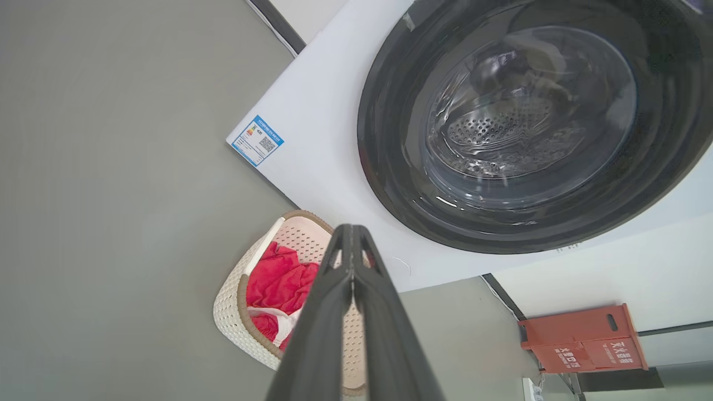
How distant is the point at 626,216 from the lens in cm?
44.8

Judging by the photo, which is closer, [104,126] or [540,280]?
[104,126]

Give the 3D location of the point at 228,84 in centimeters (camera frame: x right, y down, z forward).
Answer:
(-34.1, -34.2, 72.2)

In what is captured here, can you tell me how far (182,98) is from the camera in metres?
0.610

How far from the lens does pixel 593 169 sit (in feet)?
1.469

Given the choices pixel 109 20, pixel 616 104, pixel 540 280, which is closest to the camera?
pixel 616 104

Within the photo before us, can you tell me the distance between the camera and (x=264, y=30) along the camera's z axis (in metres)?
0.948

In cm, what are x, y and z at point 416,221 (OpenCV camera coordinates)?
(13.2, 2.1, 58.3)

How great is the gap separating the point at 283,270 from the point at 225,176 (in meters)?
0.252

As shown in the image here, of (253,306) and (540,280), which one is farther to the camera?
(540,280)

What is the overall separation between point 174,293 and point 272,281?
0.166 meters

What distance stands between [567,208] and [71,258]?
2.648 feet

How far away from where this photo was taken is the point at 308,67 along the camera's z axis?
1.530ft

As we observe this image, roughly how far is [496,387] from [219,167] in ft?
4.565

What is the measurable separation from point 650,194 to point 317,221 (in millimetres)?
568

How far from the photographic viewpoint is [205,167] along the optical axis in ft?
1.917

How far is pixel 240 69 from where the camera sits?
0.779 m

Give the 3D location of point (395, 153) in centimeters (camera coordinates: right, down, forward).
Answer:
(7.3, -10.6, 49.9)

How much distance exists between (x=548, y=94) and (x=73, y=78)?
2.700ft

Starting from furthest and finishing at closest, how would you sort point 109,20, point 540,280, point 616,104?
1. point 540,280
2. point 109,20
3. point 616,104

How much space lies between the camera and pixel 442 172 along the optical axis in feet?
1.773

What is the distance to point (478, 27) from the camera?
35.1cm

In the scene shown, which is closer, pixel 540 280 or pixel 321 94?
pixel 321 94
